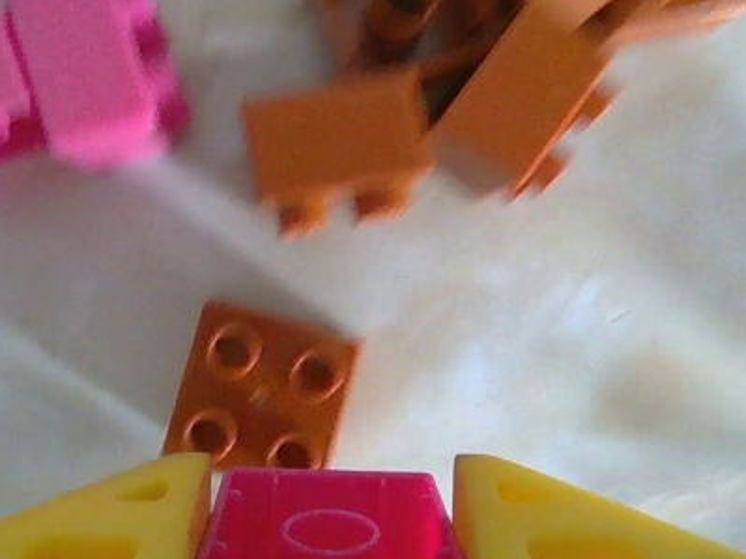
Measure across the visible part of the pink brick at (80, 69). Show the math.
Actual size ≈ 2.7 cm
Edge pixels: (30, 84), (166, 44)
Apparent size = √((166 - 30)² + (84 - 44)²) = 142 px
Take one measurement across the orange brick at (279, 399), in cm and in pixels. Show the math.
Actual size ≈ 3.0 cm
Edge pixels: (184, 374), (339, 416)
Apparent size = √((339 - 184)² + (416 - 374)²) = 161 px
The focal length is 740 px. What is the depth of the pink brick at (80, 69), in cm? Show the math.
Depth = focal length × actual size / apparent size = 740 × 2.7 / 142 = 14.1 cm
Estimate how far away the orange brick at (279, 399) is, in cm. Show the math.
Depth = focal length × actual size / apparent size = 740 × 3.0 / 161 = 13.8 cm
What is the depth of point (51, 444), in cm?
15.5
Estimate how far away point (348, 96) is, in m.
0.13
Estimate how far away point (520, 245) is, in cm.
16.5
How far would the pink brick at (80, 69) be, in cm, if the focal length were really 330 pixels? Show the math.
Depth = focal length × actual size / apparent size = 330 × 2.7 / 142 = 6.3 cm
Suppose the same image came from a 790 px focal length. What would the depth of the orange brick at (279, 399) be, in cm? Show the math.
Depth = focal length × actual size / apparent size = 790 × 3.0 / 161 = 14.7 cm
